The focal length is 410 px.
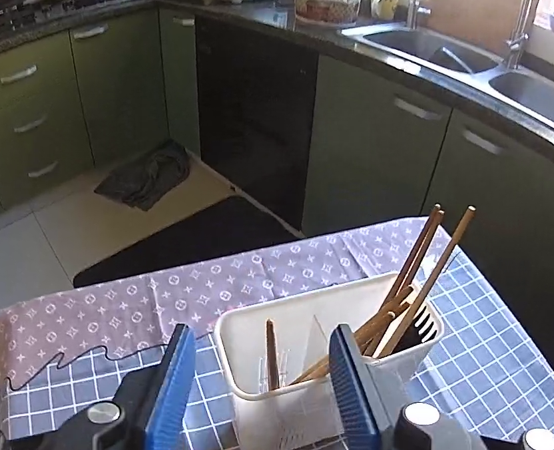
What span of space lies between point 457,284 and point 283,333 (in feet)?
1.026

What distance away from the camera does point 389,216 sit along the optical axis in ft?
3.666

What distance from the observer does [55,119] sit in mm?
1474

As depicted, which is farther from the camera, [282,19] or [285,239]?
[285,239]

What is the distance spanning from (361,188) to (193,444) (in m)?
0.933

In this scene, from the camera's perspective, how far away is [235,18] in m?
1.210

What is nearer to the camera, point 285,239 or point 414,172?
point 414,172

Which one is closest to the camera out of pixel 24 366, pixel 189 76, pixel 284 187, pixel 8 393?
pixel 8 393

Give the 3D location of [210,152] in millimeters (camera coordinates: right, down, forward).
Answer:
(-288, -317, 1742)

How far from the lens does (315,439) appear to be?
0.322 meters

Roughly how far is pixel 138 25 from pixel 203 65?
1.205 feet

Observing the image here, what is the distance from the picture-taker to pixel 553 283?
0.775 m

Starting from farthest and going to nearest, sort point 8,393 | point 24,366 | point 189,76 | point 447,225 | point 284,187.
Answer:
point 189,76 > point 284,187 > point 447,225 > point 24,366 > point 8,393

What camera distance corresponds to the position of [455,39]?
1.154m

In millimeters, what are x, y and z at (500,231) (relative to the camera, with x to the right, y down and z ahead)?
(516, 11, 846)

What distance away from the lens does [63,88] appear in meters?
1.423

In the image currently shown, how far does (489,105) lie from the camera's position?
2.475 ft

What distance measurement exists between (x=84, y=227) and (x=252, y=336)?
1.534 m

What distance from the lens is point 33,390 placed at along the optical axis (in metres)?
0.348

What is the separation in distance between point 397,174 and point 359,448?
1007mm

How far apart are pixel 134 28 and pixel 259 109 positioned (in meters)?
0.700

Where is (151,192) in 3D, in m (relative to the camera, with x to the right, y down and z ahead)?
(-0.558, -0.149, 1.766)

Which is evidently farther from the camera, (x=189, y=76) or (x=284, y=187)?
(x=189, y=76)
